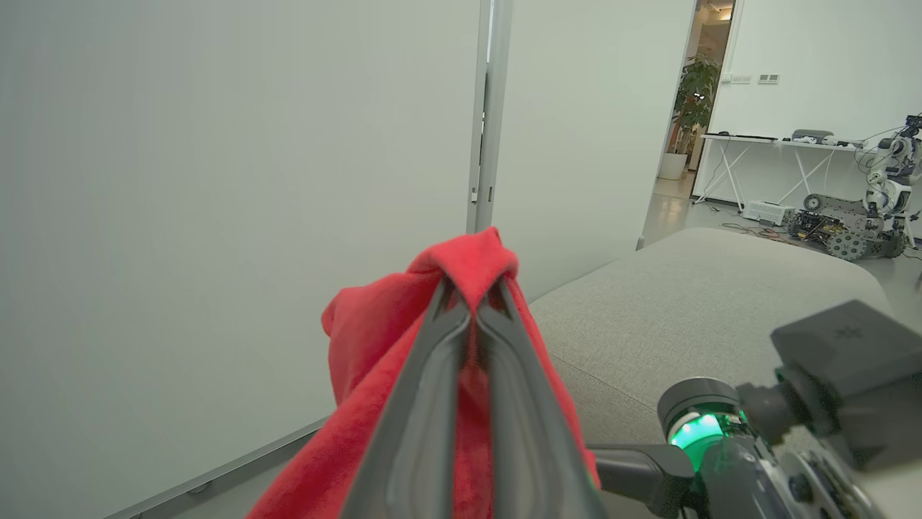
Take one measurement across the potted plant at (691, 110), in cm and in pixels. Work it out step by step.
True size ≈ 133.0 cm
Edges: (675, 179), (705, 56)
Apparent size = √((705 - 675)² + (179 - 56)²) = 127 px
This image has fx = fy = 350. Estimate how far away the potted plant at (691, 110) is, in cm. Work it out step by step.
Distance = focal length × true size / apparent size = 350 × 133.0 / 127 = 366.5 cm
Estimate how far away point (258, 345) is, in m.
0.55
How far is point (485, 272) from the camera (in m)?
0.09
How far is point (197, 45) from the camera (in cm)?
38.8
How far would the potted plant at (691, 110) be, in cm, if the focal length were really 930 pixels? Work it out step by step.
Distance = focal length × true size / apparent size = 930 × 133.0 / 127 = 973.9 cm
